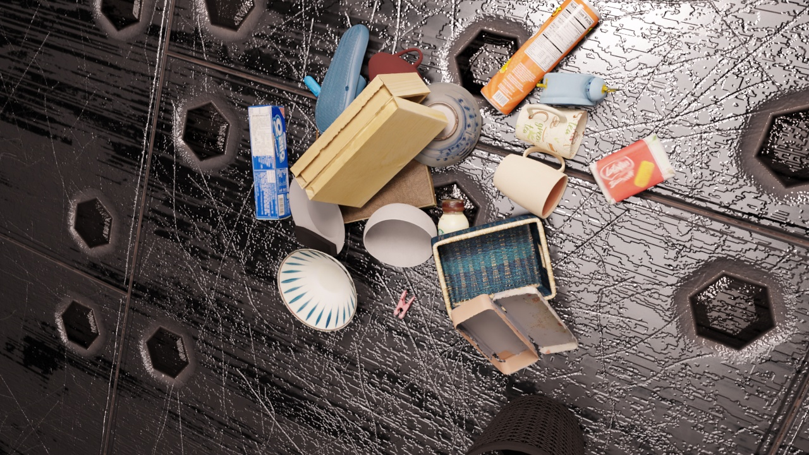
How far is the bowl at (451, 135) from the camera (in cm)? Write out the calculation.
Edges: (448, 82), (448, 166)
Physical span ≈ 14.6 cm
Apparent span = 166 - 82 = 84 px
Focal length ≈ 580 px
Depth = focal length · physical span / apparent span = 580 · 14.6 / 84 = 100.8 cm
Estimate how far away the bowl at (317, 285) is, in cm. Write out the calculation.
Edges: (317, 250), (317, 330)
Physical span ≈ 15.8 cm
Apparent span = 330 - 250 = 80 px
Depth = focal length · physical span / apparent span = 580 · 15.8 / 80 = 114.5 cm
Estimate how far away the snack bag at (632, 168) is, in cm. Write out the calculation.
Edges: (598, 186), (666, 153)
Physical span ≈ 12.1 cm
Apparent span = √((666 - 598)² + (186 - 153)²) = 76 px
Depth = focal length · physical span / apparent span = 580 · 12.1 / 76 = 92.3 cm
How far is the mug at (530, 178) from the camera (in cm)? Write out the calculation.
Edges: (500, 161), (561, 198)
Physical span ≈ 12.1 cm
Apparent span = √((561 - 500)² + (198 - 161)²) = 71 px
Depth = focal length · physical span / apparent span = 580 · 12.1 / 71 = 98.8 cm
